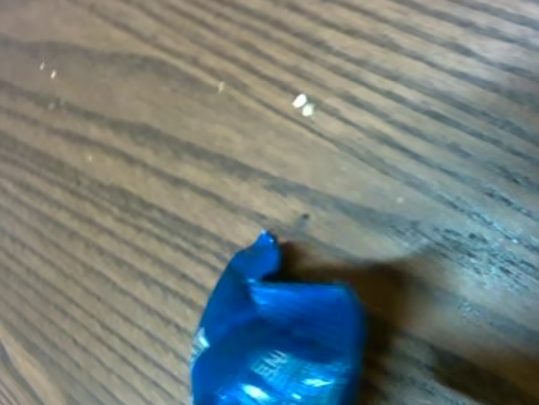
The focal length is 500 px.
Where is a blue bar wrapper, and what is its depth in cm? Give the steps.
Pixel: (281, 329)
Endpoints: (191, 378), (355, 394)
Size in the image = √((355 - 191)² + (394 - 378)²) = 165 px
Physical size ≈ 3.2 cm
Depth = focal length × physical size / size in the image = 500 × 3.2 / 165 = 9.7 cm
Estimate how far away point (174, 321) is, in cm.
14.6
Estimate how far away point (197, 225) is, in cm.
13.9
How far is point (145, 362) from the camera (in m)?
0.154
